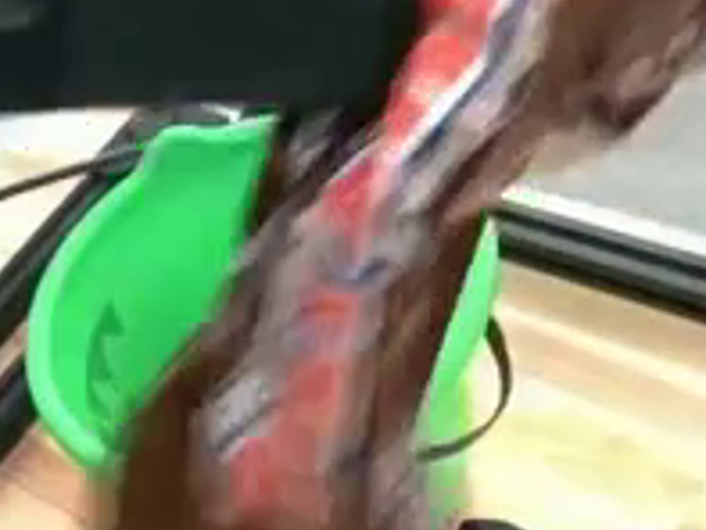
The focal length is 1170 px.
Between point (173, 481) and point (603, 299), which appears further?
point (603, 299)

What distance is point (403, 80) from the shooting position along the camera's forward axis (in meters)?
0.104

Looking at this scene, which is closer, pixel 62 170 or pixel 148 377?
pixel 148 377

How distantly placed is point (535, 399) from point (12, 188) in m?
0.351

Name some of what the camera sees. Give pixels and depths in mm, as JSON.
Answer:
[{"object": "candy", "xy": [431, 220], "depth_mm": 101}]

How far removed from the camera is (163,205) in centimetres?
46.1

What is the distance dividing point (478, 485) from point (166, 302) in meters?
0.148

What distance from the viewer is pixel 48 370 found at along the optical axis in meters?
0.402

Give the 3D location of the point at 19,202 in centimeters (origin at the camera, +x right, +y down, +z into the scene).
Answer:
(-20.0, -3.9, 68.4)

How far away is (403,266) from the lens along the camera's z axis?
103 mm

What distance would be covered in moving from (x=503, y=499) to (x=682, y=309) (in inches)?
4.45

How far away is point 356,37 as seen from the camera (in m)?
0.106

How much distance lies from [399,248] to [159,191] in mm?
366

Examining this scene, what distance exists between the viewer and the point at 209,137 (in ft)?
1.495

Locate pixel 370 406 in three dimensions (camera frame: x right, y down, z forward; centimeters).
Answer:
(0.1, 1.3, 10.8)

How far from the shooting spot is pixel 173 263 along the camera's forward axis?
473 millimetres

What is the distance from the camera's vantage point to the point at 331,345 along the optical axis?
10.6cm
